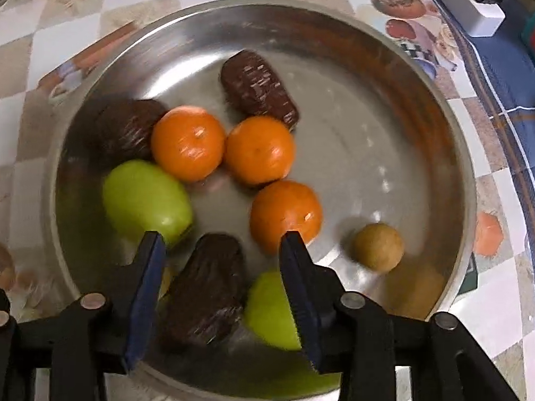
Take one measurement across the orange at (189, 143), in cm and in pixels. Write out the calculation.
True size ≈ 3.9 cm
Edges: (158, 120), (218, 165)
Size in pixels = √((218 - 158)² + (165 - 120)²) = 75 px
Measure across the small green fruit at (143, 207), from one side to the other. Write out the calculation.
True size ≈ 3.7 cm
Edges: (123, 236), (167, 174)
Size in pixels = √((167 - 123)² + (236 - 174)²) = 76 px
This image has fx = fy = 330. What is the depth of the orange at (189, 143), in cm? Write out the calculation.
Distance from the camera = focal length × true size / size in pixels = 330 × 3.9 / 75 = 17.2 cm
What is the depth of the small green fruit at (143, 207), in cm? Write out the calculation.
Distance from the camera = focal length × true size / size in pixels = 330 × 3.7 / 76 = 16.1 cm
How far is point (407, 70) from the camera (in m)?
0.171
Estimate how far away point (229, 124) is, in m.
0.197
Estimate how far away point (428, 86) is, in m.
0.163
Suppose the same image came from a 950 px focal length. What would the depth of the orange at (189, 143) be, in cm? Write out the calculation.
Distance from the camera = focal length × true size / size in pixels = 950 × 3.9 / 75 = 49.4 cm
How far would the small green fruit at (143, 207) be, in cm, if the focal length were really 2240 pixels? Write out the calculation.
Distance from the camera = focal length × true size / size in pixels = 2240 × 3.7 / 76 = 109.1 cm
